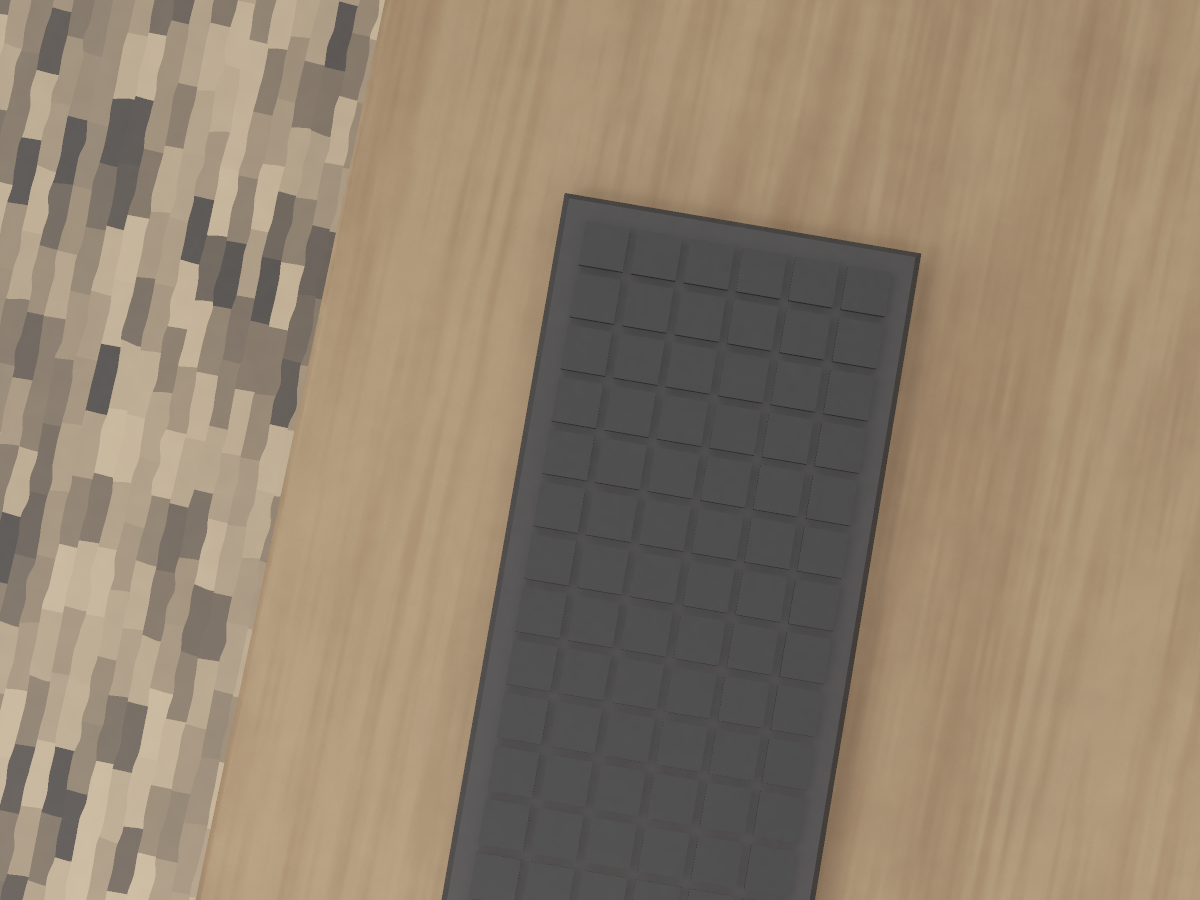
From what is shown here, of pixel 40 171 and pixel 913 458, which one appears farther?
pixel 40 171

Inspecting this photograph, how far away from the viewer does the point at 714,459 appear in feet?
4.381

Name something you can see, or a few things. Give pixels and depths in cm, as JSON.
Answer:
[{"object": "keyboard", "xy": [682, 562], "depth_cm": 133.5}]

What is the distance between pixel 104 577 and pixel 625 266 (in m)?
0.978

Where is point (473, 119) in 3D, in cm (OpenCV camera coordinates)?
(-4.6, -12.0, 136.4)

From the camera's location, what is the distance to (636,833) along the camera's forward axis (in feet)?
4.348

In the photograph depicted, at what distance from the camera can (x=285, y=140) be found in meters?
2.289

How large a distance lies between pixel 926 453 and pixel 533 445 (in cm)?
14.2

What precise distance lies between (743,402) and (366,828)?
20.3 centimetres

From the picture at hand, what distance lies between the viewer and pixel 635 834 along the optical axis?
1325 millimetres

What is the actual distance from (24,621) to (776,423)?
39.99 inches

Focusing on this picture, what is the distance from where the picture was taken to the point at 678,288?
4.411ft

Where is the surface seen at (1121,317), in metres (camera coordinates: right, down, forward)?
(0.189, -0.048, 1.358)

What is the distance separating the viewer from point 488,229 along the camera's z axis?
136.0 centimetres

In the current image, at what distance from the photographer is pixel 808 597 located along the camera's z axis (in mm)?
1331

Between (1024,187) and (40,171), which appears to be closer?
(1024,187)

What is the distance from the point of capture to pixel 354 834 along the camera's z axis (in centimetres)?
133.9
